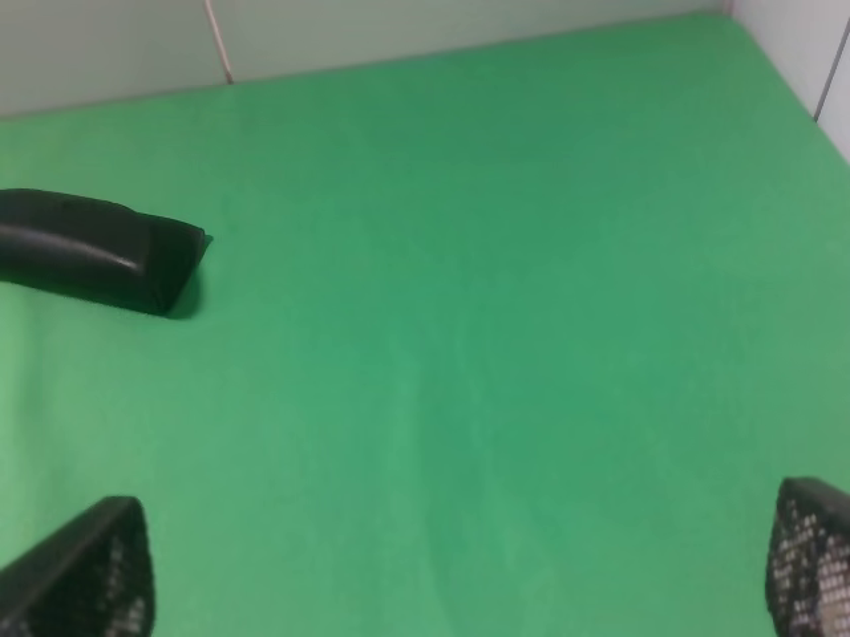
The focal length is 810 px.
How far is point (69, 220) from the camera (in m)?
0.492
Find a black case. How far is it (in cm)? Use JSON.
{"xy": [108, 252], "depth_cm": 47.7}
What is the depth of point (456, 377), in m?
0.460
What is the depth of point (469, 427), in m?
0.436
